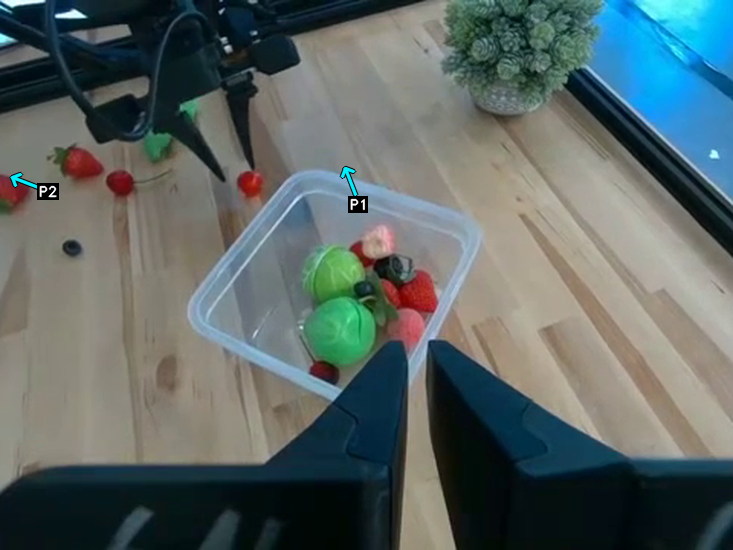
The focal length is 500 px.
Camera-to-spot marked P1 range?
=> Around 53.3 cm.
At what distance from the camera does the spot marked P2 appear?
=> Around 56.6 cm.
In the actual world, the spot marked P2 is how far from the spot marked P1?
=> Around 38.6 cm.
